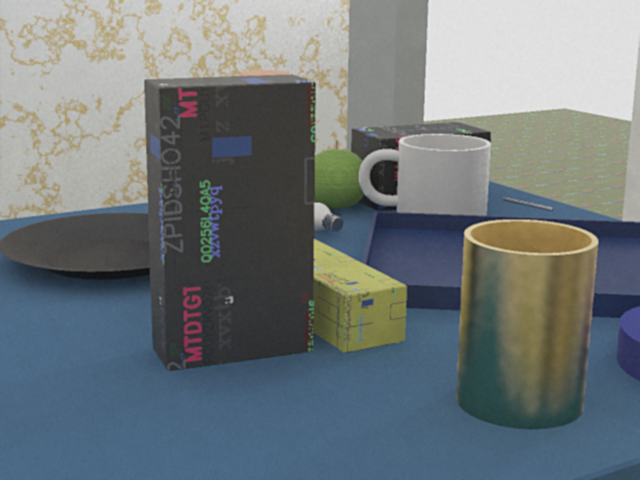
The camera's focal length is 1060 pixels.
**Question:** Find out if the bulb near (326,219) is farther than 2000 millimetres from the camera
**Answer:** nope

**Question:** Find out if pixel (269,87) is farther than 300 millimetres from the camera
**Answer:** yep

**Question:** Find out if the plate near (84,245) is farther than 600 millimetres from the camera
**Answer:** yep

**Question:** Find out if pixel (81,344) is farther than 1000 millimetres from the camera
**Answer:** nope

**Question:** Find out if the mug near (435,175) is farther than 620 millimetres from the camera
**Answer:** yep

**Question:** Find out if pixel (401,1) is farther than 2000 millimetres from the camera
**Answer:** yep

